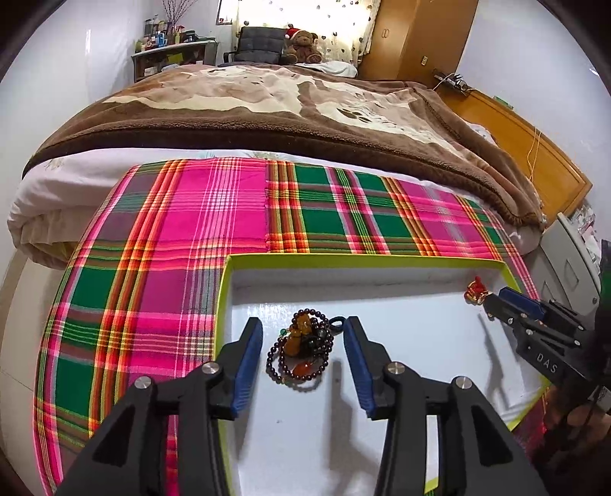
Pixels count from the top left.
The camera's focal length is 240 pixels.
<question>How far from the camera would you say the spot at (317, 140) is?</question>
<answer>I'd say 0.359 metres.</answer>
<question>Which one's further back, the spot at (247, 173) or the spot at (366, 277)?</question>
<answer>The spot at (247, 173) is more distant.</answer>
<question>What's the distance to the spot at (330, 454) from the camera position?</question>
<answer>0.098 metres, roughly.</answer>
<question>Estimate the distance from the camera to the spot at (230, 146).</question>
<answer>Its depth is about 0.338 metres.</answer>
